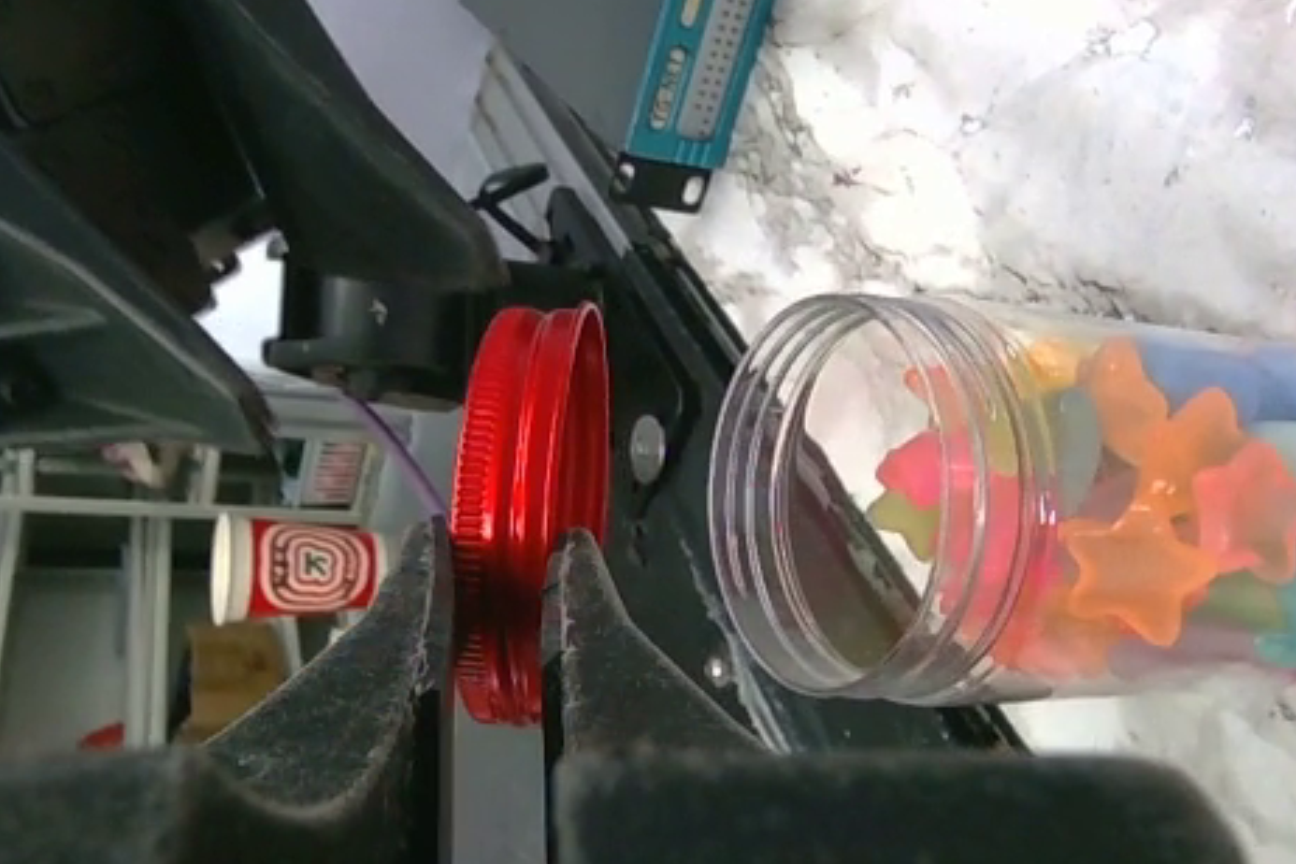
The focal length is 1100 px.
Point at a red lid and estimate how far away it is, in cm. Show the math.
Position in the image: (525, 486)
Edge pixels: (517, 725), (540, 310)
Size in the image = sqrt((540 - 517)**2 + (725 - 310)**2) = 416 px
Real size ~ 5.6 cm
Distance = focal length * real size / size in the image = 1100 * 5.6 / 416 = 14.8 cm
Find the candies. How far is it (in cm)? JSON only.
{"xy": [1190, 514], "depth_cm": 16.6}
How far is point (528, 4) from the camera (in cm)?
53.6
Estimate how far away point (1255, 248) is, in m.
0.230
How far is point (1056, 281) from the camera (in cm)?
28.0
